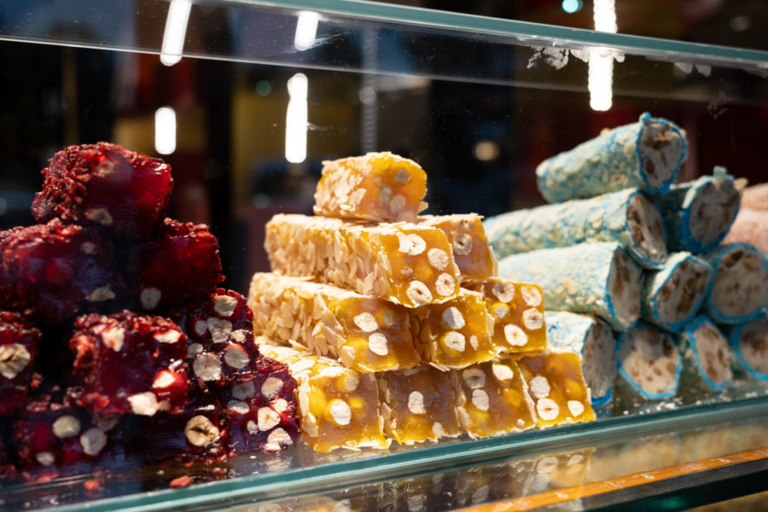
What distance is there between the red turkish delight cube located at (105, 189) and the cylindrical candy roll located at (584, 226)? Round it.
Measured in 3D, the distance from the red turkish delight cube located at (105, 189) to the cylindrical candy roll located at (584, 226) is 31 centimeters.
What distance is there between the yellow turkish delight block located at (367, 257) and the spot at pixel (154, 27)? Round it.
Measured in 3D, the distance from the yellow turkish delight block located at (367, 257) to the spot at pixel (154, 27) is 15 centimeters.
What distance is there between the spot at pixel (507, 114) and the spot at pixel (756, 350)? Round it.
Measured in 3D, the distance from the spot at pixel (507, 114) to the spot at pixel (756, 350) is 22 centimeters.
which one is more distant the red turkish delight cube located at (105, 189) or the cylindrical candy roll located at (584, 226)
Between the red turkish delight cube located at (105, 189) and the cylindrical candy roll located at (584, 226), the more distant from the lens is the cylindrical candy roll.
Depth-wise, how much farther is the spot at pixel (507, 114) than the spot at pixel (154, 27)? Round it.
Along the viewing axis, the spot at pixel (507, 114) lies beyond the spot at pixel (154, 27) by 11 centimeters.
Does the gap between the lens and the yellow turkish delight block located at (367, 257) exceed 43 centimeters? True or false?
True.
